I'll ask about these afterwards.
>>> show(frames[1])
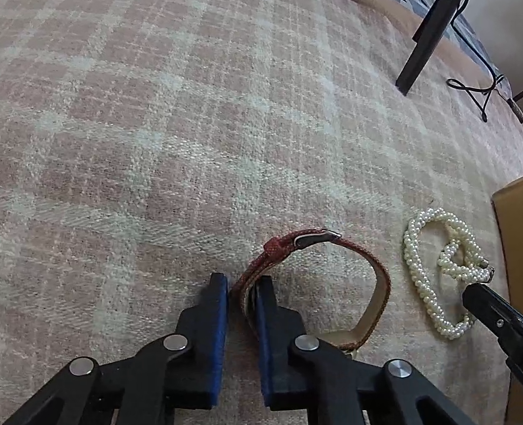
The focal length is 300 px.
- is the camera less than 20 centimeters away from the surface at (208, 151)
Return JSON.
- {"result": true}
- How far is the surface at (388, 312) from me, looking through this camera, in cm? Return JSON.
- {"result_cm": 14.8}
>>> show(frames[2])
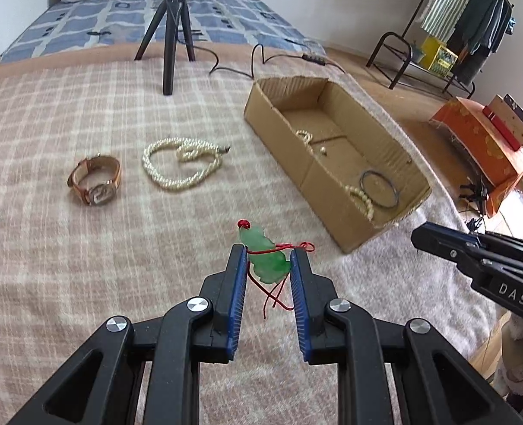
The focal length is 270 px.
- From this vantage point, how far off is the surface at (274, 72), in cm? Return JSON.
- {"result_cm": 50.8}
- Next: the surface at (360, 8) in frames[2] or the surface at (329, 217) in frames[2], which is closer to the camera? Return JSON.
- {"result": "surface at (329, 217) in frames[2]"}
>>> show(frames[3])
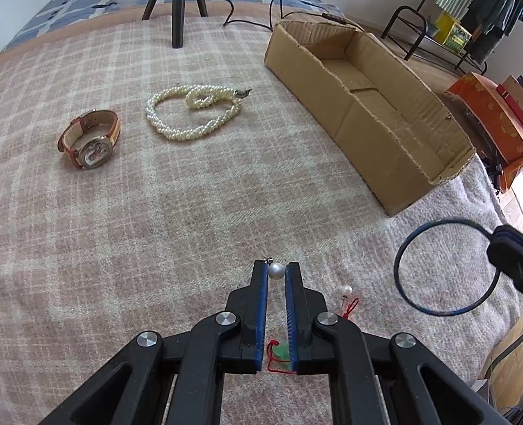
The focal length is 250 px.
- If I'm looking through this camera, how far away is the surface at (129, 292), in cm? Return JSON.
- {"result_cm": 15.0}
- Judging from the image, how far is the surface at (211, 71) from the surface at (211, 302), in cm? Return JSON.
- {"result_cm": 25.3}
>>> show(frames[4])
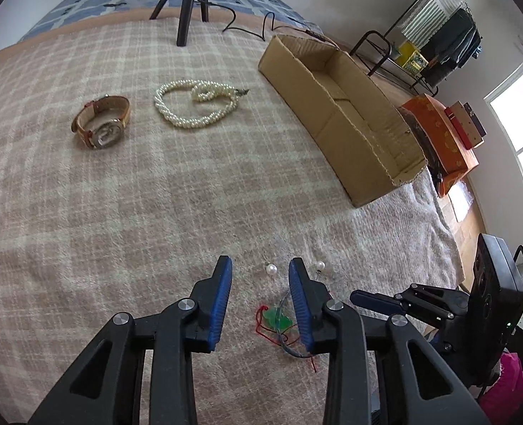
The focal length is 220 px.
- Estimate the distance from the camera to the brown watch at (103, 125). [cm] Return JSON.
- {"result_cm": 14.3}
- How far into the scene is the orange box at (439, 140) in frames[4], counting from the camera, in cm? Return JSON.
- {"result_cm": 115.6}
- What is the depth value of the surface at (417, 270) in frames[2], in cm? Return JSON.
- {"result_cm": 31.5}
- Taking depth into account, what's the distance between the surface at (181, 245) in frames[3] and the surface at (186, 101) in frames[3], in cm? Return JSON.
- {"result_cm": 14.2}
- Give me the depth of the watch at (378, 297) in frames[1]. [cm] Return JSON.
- {"result_cm": 13.0}
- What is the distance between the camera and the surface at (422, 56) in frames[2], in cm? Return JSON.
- {"result_cm": 156.2}
